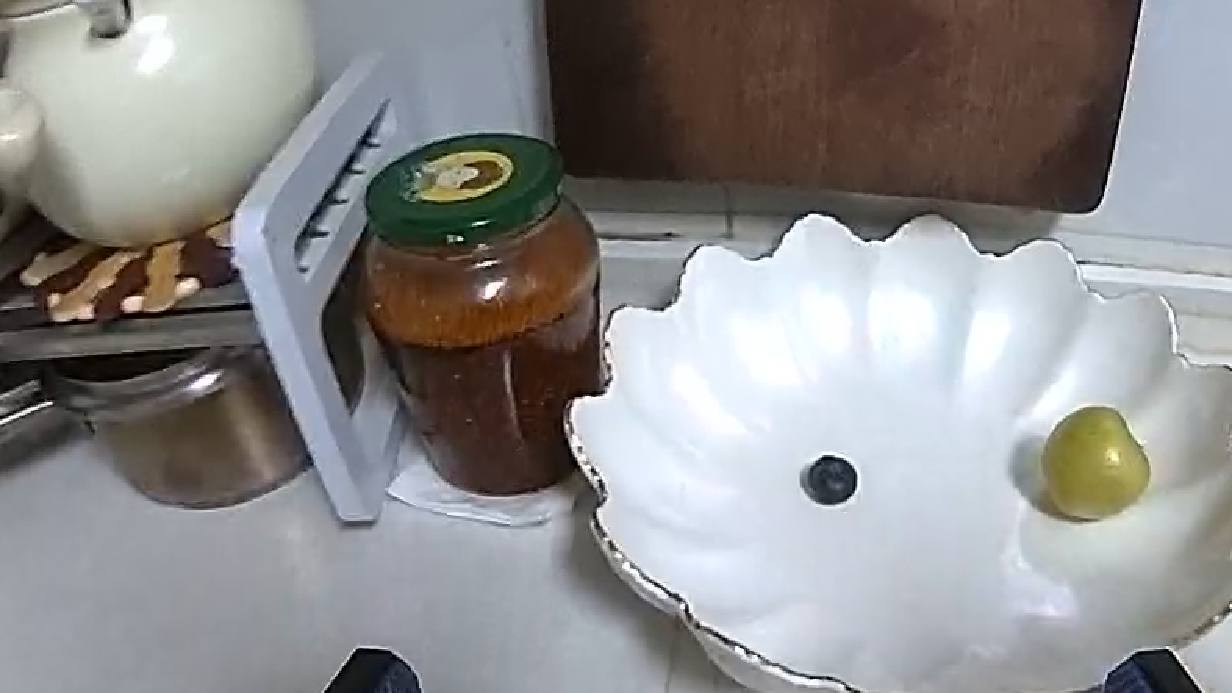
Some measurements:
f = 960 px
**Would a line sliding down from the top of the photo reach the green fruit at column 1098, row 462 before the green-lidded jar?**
no

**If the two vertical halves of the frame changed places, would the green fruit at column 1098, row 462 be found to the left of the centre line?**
yes

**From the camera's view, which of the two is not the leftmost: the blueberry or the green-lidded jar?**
the blueberry

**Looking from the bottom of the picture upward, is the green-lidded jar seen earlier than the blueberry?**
no

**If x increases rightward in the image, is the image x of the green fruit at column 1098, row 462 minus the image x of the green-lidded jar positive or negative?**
positive

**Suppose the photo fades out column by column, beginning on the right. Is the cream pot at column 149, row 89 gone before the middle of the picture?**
no

